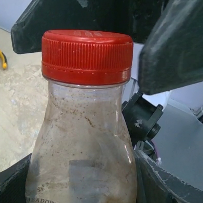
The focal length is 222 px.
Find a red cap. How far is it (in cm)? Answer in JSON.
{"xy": [86, 54], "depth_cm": 8.2}
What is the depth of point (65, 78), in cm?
8.6
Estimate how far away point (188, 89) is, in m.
0.72
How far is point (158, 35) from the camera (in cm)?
6.2
